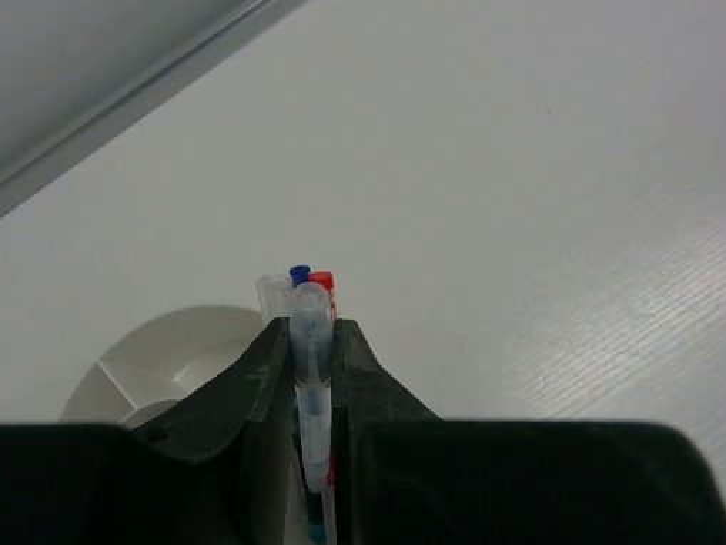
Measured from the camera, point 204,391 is 9.3 centimeters away.
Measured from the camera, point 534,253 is 31.9 centimeters away.
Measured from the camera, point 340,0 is 39.8 centimeters away.
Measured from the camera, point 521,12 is 36.9 centimeters away.
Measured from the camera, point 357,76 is 37.6 centimeters away.
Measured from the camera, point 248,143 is 37.4 centimeters away.
